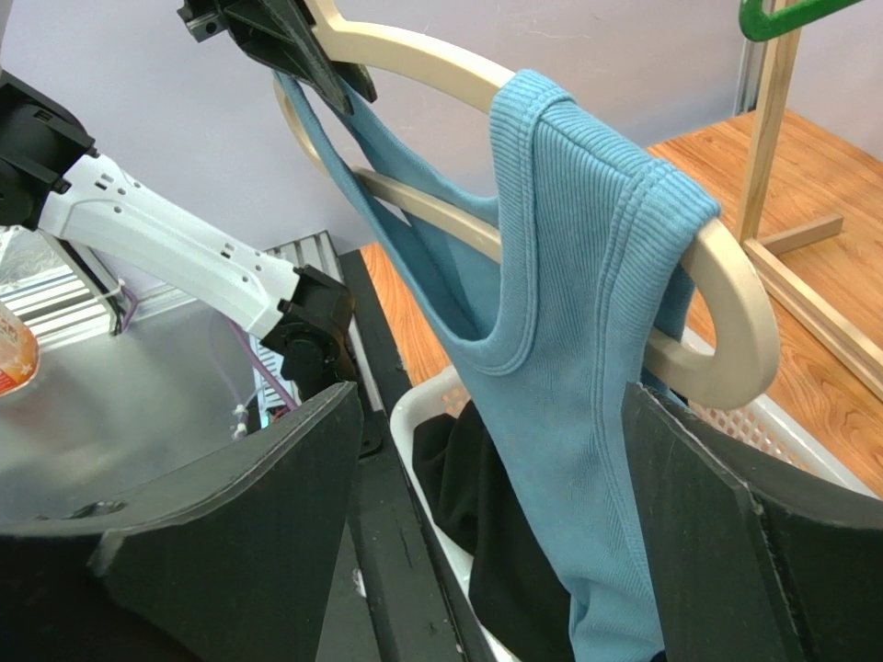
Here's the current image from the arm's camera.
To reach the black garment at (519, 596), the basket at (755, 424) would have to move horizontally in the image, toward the left.
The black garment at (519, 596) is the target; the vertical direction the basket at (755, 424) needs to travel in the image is down.
